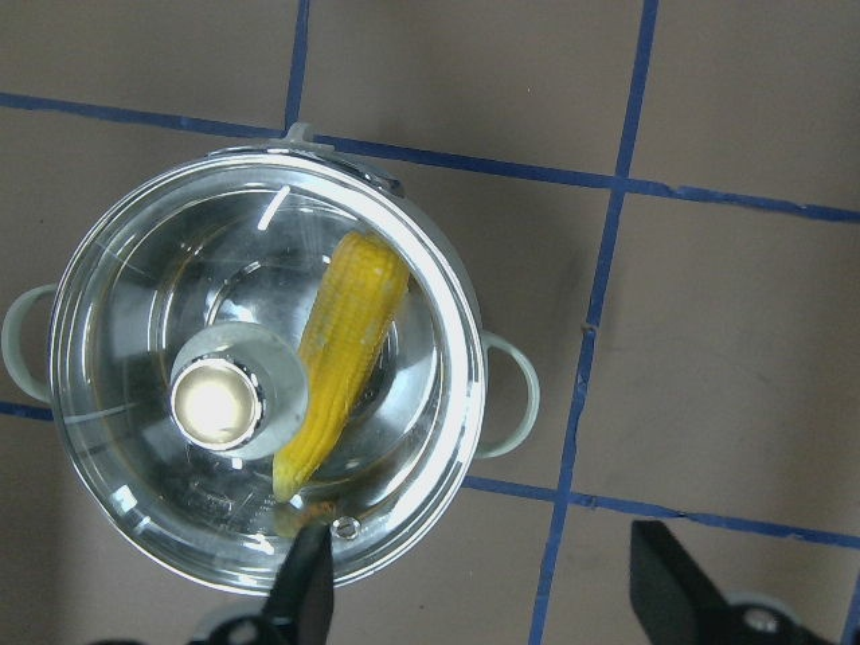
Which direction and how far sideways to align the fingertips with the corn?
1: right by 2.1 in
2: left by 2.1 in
2
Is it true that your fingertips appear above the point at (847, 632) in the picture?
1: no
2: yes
2
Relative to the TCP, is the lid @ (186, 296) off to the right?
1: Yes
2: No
2
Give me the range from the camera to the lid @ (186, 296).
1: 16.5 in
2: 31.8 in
1
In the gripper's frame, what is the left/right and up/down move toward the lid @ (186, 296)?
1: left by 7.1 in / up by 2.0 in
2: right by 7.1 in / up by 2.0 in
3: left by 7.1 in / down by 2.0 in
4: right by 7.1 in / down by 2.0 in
1
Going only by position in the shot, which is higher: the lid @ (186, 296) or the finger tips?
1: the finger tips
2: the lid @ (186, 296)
2
